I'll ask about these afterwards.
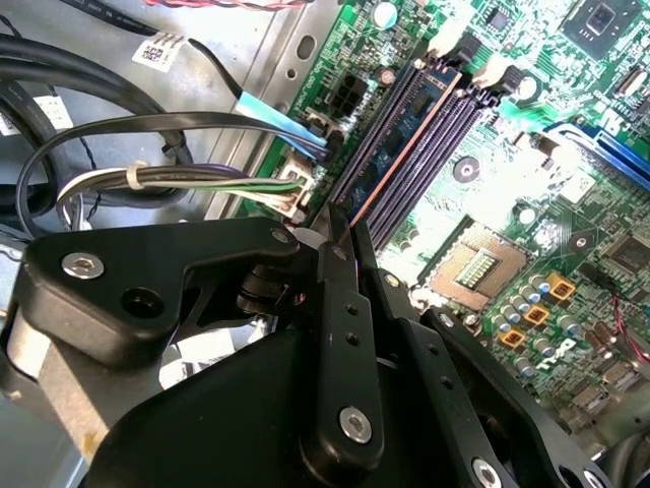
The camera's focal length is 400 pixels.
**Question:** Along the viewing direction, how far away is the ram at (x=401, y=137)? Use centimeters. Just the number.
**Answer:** 16.4

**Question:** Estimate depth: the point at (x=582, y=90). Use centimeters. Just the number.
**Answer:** 16.4

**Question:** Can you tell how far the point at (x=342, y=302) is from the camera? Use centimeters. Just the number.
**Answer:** 9.3

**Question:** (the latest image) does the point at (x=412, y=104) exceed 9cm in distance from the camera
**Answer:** yes

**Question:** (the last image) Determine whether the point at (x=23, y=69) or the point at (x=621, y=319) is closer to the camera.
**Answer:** point at (x=23, y=69)

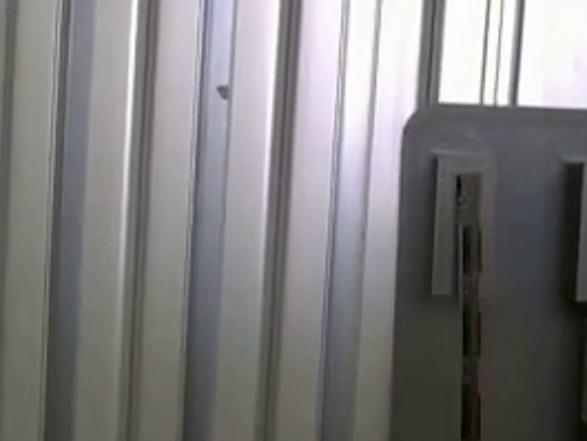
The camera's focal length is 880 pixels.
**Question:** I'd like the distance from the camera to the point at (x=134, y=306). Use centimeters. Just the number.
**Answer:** 25.4

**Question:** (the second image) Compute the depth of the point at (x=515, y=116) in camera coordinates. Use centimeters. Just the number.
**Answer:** 23.0

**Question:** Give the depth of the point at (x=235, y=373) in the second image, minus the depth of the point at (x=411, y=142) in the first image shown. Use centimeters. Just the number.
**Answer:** 8.5

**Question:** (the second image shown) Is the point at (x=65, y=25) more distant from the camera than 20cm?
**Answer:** yes

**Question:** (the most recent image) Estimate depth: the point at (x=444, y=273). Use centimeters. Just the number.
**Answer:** 23.1

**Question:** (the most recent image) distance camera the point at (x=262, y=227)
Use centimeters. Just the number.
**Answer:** 24.7

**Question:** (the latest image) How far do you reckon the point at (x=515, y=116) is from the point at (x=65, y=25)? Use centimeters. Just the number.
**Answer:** 12.7

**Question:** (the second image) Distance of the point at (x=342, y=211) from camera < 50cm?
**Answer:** yes

